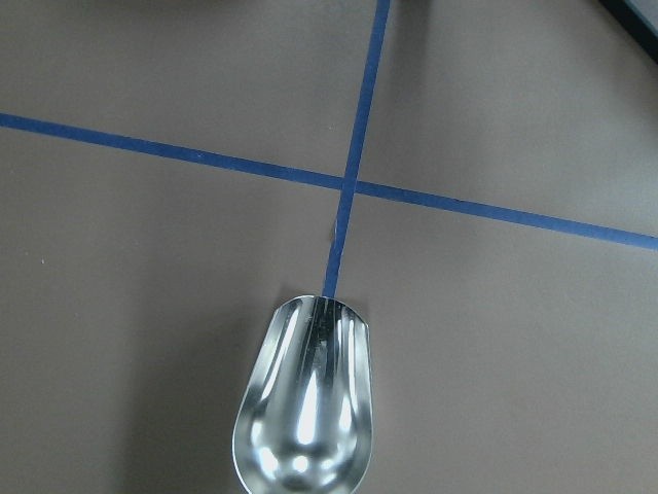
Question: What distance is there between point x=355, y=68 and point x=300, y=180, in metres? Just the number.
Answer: 0.098

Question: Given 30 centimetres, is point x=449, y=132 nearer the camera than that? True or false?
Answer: false

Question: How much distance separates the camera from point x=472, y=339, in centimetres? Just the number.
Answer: 37.3

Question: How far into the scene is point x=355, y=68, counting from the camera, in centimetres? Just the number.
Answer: 37.3

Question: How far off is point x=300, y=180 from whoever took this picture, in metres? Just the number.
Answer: 0.370

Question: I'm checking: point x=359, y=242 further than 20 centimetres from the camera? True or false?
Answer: true

